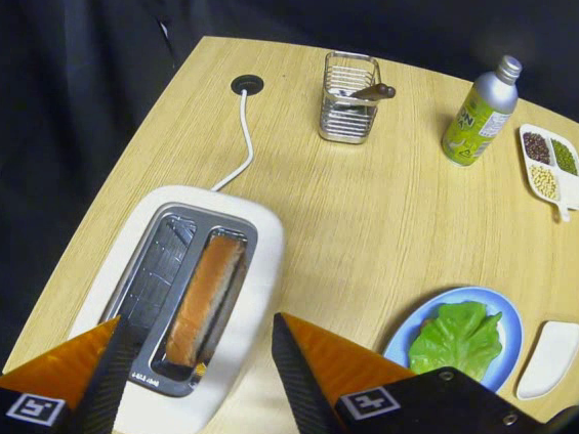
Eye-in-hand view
(1) Say the depth of pixel column 117, row 330.
Solution: It's about 0.122 m away.
(2) Looking at this photo, what's the depth of pixel column 471, row 101?
Solution: Around 0.354 m.
(3) The white toaster located at column 242, row 232 or the wooden table located at column 385, row 212: which one is farther away from the camera?
Solution: The more distant is the wooden table.
(4) Nearer to camera: pixel column 193, row 383, or the leafy greens located at column 457, row 336?
Solution: Pixel column 193, row 383 is closest.
(5) Estimate how far from the lens the green bottle located at column 483, row 116 is.
Solution: The camera is 0.347 m from the green bottle located at column 483, row 116.
(6) Which is nearer in depth, pixel column 106, row 91 or pixel column 167, row 163?
Solution: Pixel column 167, row 163, by the look of it.
(7) What depth would a depth sensor at the camera report for pixel column 360, row 333?
Solution: About 0.359 m from the camera.
